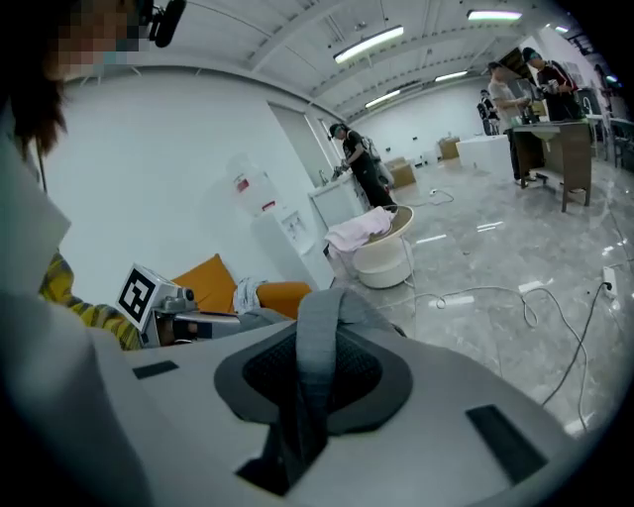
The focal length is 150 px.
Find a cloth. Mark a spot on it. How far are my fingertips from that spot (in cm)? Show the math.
Where the fingertips would meet: pixel (308, 319), depth ≈ 10.7 cm
Cloth: pixel (351, 235), depth ≈ 81.8 cm
Ahead = object depth − fingertip depth = 81.8 − 10.7 = 71.1 cm
Right of the fingertips ≈ 19.4 cm
Down from the fingertips ≈ -12.8 cm
Total distance = √(ahead² + right² + down²) = √(71.1² + 19.4² + (-12.8)²) = 74.8 cm
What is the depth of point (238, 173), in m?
0.912
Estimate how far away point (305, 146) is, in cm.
246.5
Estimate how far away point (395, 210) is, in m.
0.937
